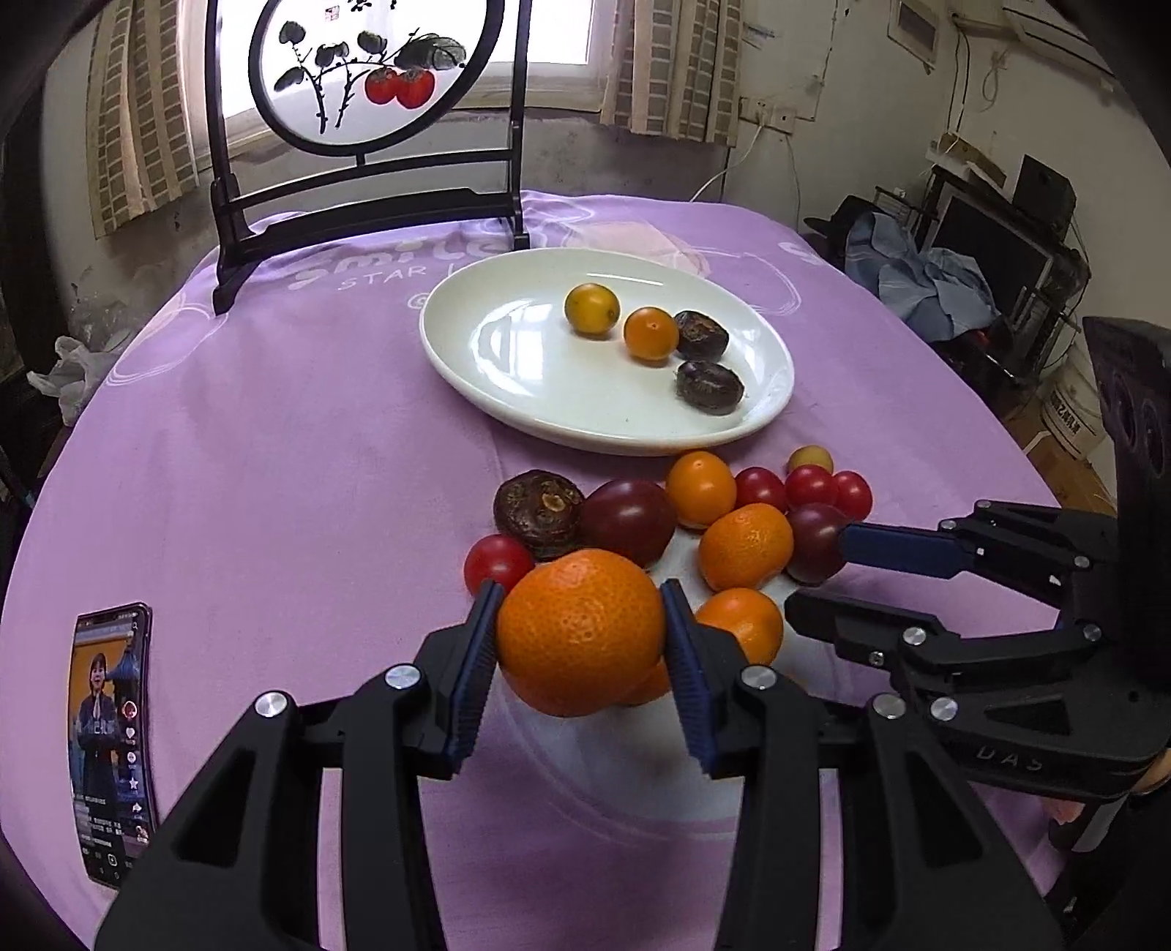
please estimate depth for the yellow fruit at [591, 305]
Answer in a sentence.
The camera sees the yellow fruit at [591, 305] at a depth of 0.291 m.
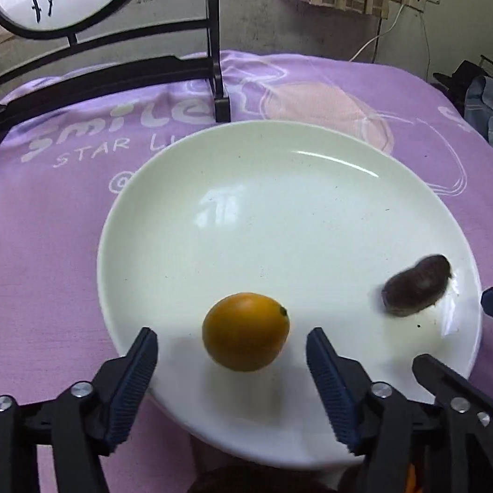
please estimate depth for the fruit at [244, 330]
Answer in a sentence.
The camera sees the fruit at [244, 330] at a depth of 0.117 m.
